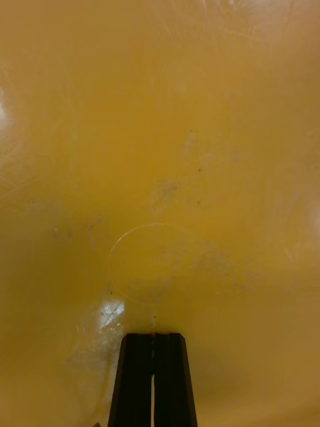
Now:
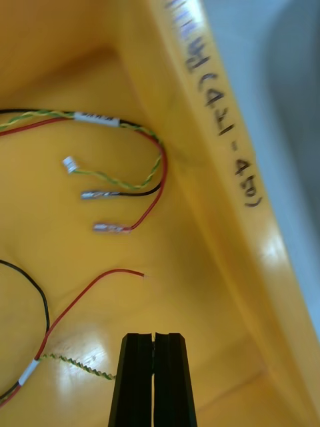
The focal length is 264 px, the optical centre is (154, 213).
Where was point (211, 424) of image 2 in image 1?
out of view
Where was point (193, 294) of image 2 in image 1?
out of view
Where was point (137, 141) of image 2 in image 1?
out of view
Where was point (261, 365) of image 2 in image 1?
out of view
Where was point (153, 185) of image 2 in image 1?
out of view
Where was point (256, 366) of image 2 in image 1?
out of view
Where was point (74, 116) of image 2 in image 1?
out of view
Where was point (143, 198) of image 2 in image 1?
out of view
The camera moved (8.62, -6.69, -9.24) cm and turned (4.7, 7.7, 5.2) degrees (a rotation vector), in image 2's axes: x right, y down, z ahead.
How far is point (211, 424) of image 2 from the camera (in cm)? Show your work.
Match in image 1: out of view, so can't triangulate
Depth ~ 21.0 cm
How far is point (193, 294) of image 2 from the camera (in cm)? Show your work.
Match in image 1: out of view, so can't triangulate
Depth ~ 18.9 cm
